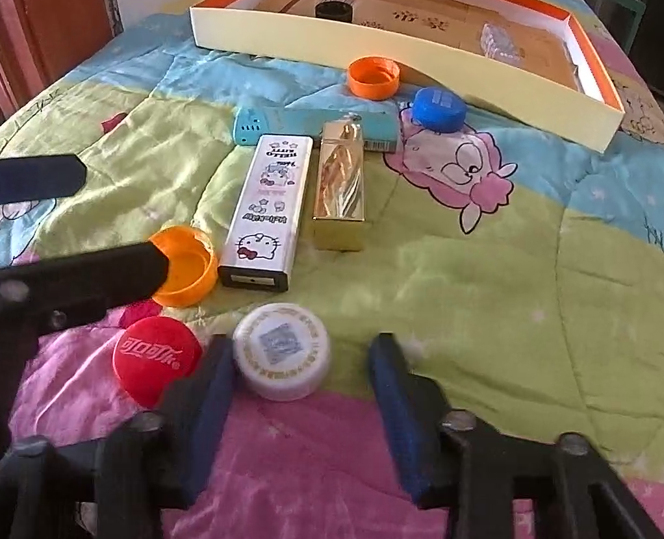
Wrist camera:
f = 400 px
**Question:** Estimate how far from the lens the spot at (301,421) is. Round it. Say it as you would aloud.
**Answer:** Twelve centimetres

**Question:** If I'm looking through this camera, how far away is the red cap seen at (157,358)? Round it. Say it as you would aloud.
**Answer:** Eleven centimetres

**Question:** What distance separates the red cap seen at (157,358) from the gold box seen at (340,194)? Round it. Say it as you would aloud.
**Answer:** Nine centimetres

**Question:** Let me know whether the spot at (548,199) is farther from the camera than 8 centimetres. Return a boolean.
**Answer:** True

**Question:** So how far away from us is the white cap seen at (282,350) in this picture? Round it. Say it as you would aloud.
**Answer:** Twelve centimetres

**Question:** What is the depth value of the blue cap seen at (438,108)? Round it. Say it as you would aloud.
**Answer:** Nineteen centimetres

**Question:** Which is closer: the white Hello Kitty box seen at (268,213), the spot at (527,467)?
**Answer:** The spot at (527,467)

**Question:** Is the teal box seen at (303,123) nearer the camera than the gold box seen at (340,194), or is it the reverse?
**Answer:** The gold box

